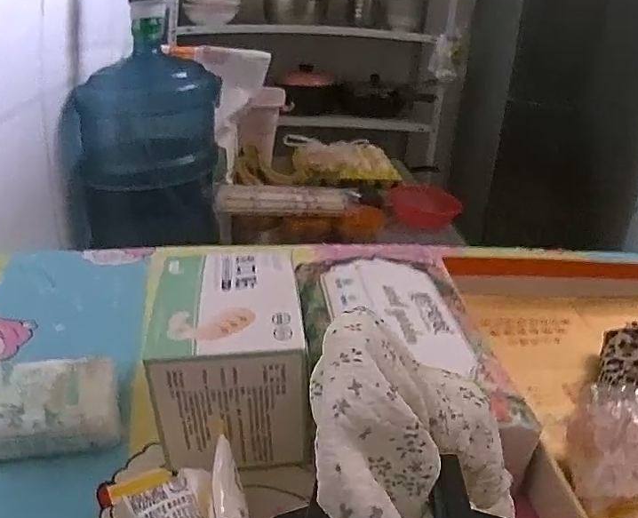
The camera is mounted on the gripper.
Prompt: Could you estimate how far the spot at (437, 481) is from the camera, in m?
Response: ~0.101 m

Prompt: Given 0.3 m, is the spot at (446, 411) nearer the camera than that? True or false?
Response: True

Prompt: Estimate depth: the spot at (343, 416). Use m.
Response: ~0.103 m

Prompt: depth of the spot at (538, 45)
Use m.
Response: ~1.722 m

Prompt: In this photo, does the spot at (535, 219) lie less than 3 m from the point the shot was taken from? True or false?
Response: True

Prompt: Tell me how far it is between the spot at (343, 416) and the spot at (446, 411). Use m.
Response: ~0.031 m

Prompt: Depth of the spot at (267, 305) from the viewer, in m?
Response: ~0.233 m

Prompt: Let me check the distance from the spot at (267, 305) to the spot at (282, 211). Use m.
Response: ~0.801 m

